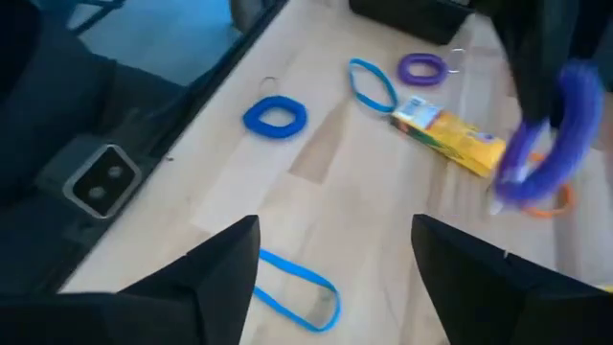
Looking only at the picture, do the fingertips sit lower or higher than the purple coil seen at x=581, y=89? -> In the picture, the fingertips appear lower than the purple coil seen at x=581, y=89.
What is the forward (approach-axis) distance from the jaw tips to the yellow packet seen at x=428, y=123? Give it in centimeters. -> 17.8cm along the approach axis.
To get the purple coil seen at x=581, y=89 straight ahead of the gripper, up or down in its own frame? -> The gripper should go up.
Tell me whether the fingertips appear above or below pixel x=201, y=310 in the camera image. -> The fingertips appear above pixel x=201, y=310 in the camera image.
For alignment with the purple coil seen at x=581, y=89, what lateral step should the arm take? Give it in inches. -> Estimate: 3.7in right.
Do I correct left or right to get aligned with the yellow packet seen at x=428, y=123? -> Right for the yellow packet seen at x=428, y=123.
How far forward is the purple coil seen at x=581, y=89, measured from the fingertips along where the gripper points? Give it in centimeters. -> Approximately 2.7cm.
